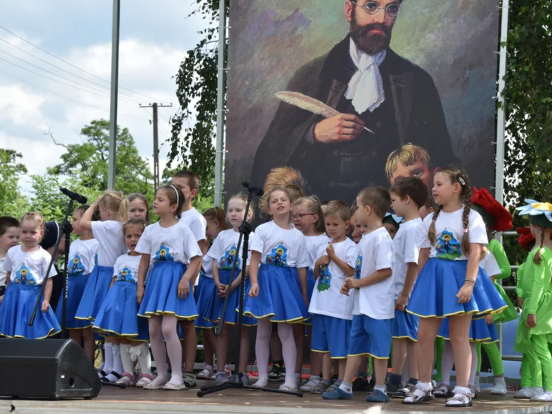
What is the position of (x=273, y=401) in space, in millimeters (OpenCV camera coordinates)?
(-12, 1130, 4717)

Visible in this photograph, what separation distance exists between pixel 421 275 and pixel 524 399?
1.39m

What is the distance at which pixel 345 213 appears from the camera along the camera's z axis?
5963 millimetres

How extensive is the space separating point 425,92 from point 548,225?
2.71 metres

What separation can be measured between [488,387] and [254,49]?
4410 mm

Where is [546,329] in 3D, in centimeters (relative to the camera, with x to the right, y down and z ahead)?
(198, 90, 597)

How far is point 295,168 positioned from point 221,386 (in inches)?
160

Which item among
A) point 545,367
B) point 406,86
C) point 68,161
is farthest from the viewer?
point 68,161

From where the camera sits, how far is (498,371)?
6490mm

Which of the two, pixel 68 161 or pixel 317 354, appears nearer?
pixel 317 354

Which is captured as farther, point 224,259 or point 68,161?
point 68,161

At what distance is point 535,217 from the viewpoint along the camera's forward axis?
6.06m

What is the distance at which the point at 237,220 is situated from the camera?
6.78m

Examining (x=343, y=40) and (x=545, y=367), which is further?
(x=343, y=40)

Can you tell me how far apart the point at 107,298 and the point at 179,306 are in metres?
0.69

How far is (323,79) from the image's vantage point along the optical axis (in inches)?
348

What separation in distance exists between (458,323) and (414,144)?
3469 mm

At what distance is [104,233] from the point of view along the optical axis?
6626 mm

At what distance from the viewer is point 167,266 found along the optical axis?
19.4ft

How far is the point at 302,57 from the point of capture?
29.4 feet

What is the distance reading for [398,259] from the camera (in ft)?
19.6

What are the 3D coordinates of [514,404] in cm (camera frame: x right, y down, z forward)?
(155, 128, 526)

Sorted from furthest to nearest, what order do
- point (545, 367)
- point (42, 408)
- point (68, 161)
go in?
point (68, 161) → point (545, 367) → point (42, 408)
